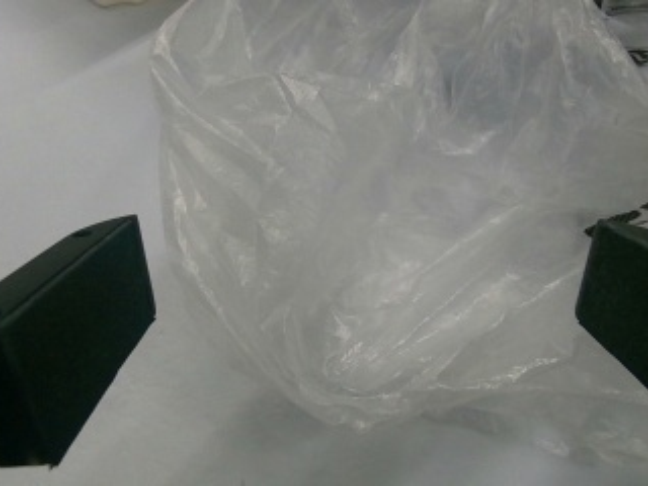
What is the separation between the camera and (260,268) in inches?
4.57

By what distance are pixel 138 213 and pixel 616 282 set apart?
17.0 cm

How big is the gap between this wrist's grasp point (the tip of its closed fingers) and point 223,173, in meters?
0.040

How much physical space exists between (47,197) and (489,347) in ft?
0.617

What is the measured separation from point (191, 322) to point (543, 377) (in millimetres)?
118

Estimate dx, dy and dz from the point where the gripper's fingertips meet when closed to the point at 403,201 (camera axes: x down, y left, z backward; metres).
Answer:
(-0.011, -0.024, -0.062)

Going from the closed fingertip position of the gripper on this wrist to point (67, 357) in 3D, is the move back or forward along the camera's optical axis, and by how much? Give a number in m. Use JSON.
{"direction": "back", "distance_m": 0.039}

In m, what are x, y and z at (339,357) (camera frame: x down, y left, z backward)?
(0.035, -0.005, -0.135)

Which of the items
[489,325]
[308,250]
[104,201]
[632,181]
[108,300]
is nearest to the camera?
[108,300]

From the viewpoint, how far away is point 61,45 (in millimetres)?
250

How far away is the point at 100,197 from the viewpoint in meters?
0.190

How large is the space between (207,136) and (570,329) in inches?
4.99

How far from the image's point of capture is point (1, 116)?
0.731 ft

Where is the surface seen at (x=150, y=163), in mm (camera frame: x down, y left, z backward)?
(-36, 78, -199)

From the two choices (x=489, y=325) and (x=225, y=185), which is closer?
(x=225, y=185)

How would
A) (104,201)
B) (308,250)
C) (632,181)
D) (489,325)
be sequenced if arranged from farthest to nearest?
(104,201), (632,181), (489,325), (308,250)

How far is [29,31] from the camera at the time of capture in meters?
0.260

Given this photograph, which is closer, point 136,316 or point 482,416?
point 136,316

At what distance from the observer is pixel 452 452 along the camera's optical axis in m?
0.130

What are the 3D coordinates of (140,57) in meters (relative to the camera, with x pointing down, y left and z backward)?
(-0.100, 0.099, -0.239)

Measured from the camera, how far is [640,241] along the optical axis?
0.070 meters

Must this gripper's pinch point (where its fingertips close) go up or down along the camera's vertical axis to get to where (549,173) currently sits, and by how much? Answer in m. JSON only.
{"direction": "up", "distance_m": 0.022}

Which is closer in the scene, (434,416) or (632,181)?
(434,416)

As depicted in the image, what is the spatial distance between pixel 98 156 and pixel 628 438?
229 mm

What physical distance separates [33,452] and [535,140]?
0.588ft

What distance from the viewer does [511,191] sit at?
167 millimetres

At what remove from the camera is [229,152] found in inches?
4.76
